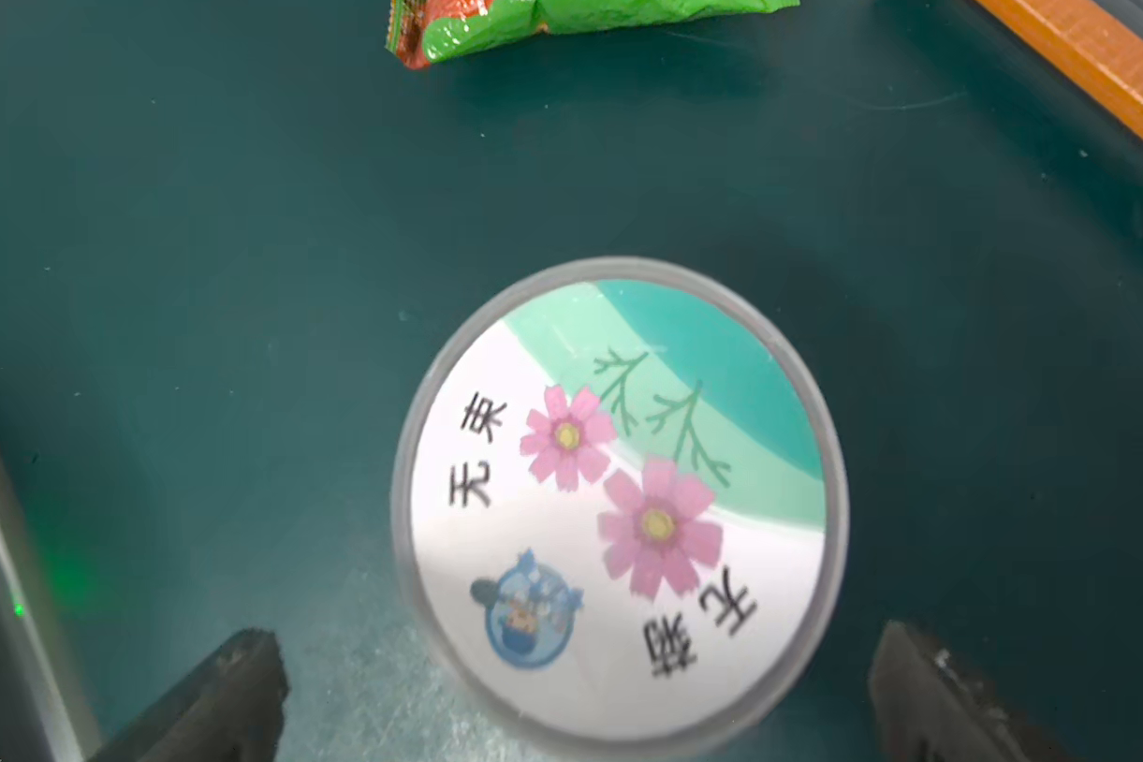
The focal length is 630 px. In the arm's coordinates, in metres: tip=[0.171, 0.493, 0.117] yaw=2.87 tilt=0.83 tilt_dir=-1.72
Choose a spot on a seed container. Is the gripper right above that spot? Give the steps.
Seed container: pixel (623, 505)
Going straight down, the gripper lands at: (584, 659)
Gap right in the picture: about 0.007 m
Gap up in the picture: about 0.024 m
Picture right, in the arm's axes = (cos(yaw), sin(yaw)) = (cos(2.87), sin(2.87)) = (-0.963, 0.268)
Picture up, in the arm's axes = (-sin(yaw), cos(yaw)) = (-0.268, -0.963)
Move = gap right * picture right + gap up * picture up = 0.007 * (-0.963, 0.268) + 0.024 * (-0.268, -0.963) = (-0.013, -0.021) m
New position = tip + move = (0.171, 0.493) + (-0.013, -0.021) = (0.158, 0.472) m
Distance to move = sqrt((-0.013)^2 + (-0.021)^2) = 0.025 m
Lined up (within 0.02 m)? 0.025 >= 0.02, so no
